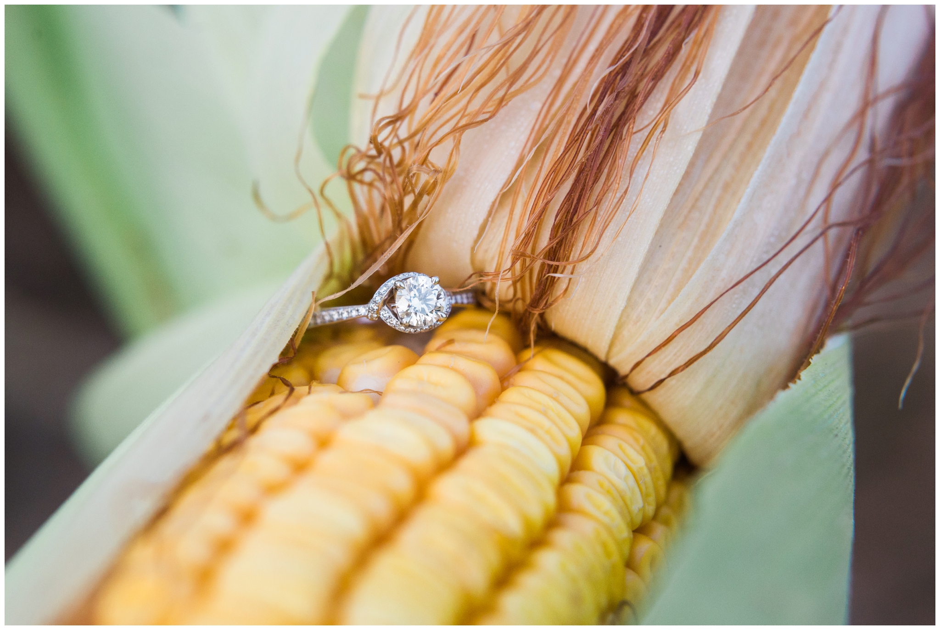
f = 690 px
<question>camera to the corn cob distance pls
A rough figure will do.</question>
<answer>~6 cm</answer>
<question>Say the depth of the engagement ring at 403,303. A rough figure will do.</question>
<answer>~7 cm</answer>
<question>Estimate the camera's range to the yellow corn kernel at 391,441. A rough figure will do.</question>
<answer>~6 cm</answer>
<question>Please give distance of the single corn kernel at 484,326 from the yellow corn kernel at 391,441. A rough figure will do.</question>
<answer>~2 cm</answer>
